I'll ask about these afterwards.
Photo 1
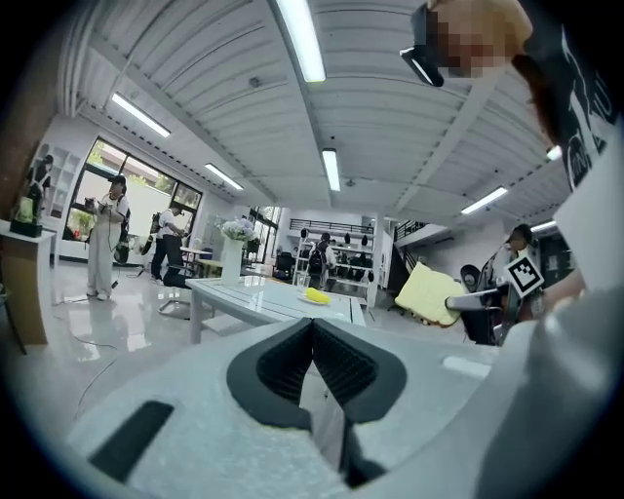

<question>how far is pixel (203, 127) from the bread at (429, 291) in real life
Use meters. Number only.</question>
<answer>3.47</answer>
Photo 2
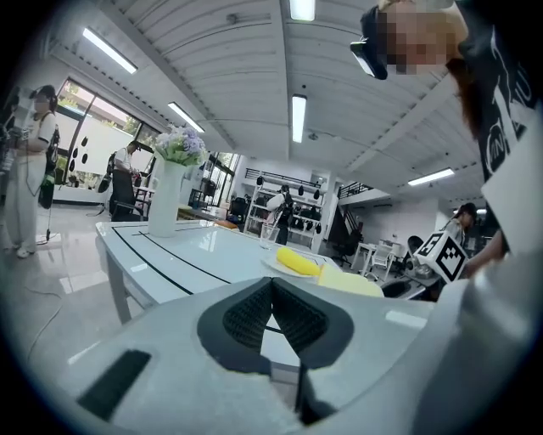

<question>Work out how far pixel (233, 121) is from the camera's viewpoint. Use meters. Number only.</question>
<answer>2.67</answer>
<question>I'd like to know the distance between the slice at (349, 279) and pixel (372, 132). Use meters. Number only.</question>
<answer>2.98</answer>
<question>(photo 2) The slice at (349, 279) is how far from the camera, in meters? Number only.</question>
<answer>0.19</answer>
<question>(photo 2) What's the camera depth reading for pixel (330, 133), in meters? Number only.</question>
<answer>2.39</answer>
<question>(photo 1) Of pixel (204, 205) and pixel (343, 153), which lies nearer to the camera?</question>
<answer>pixel (343, 153)</answer>
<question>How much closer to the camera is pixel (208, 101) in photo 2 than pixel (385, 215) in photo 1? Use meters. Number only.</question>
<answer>1.91</answer>
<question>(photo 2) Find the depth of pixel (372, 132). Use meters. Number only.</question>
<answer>1.83</answer>
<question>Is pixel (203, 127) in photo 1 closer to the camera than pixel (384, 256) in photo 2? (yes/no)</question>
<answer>Yes</answer>
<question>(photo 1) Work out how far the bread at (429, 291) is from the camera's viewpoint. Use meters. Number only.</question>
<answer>0.26</answer>
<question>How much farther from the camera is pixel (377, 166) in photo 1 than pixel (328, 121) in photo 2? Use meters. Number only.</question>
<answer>0.43</answer>
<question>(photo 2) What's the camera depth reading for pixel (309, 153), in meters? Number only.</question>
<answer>3.51</answer>
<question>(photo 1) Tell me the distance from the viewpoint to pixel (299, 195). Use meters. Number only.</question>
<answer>4.35</answer>
